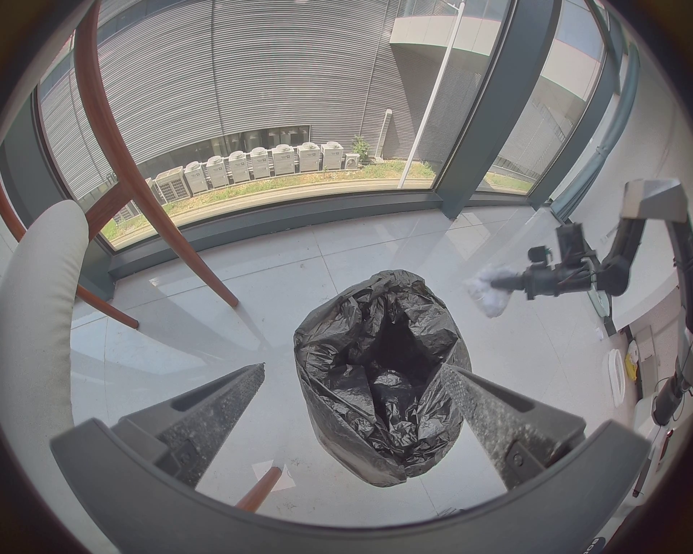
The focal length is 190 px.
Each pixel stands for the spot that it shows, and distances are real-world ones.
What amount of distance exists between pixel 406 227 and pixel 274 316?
586 millimetres

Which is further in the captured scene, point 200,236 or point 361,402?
point 200,236

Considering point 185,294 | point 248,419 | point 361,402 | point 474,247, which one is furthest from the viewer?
point 474,247

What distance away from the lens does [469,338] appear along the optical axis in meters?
0.504

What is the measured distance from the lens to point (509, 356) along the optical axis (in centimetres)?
48.3

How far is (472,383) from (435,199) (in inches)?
36.11

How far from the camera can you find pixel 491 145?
502mm

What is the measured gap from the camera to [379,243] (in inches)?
25.67

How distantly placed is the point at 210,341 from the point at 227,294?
135 mm

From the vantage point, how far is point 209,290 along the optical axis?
465 millimetres

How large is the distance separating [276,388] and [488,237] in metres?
1.099

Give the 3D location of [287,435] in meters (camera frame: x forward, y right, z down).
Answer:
(0.320, -0.127, 0.344)

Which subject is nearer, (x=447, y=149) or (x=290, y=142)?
(x=290, y=142)

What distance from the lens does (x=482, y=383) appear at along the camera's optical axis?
0.070m

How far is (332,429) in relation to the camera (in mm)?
169

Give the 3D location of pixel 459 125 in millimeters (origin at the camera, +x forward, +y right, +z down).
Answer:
(563, 466, -624)

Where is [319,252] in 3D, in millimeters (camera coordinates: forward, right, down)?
(590, -84, -78)

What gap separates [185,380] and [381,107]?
938mm

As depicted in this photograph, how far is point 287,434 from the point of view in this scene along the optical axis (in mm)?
322

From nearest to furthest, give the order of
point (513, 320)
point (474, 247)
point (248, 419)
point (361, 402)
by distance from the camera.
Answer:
point (361, 402), point (248, 419), point (513, 320), point (474, 247)

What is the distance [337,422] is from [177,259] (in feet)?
2.222

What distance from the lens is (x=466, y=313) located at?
0.552m

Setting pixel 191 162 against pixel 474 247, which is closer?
pixel 191 162
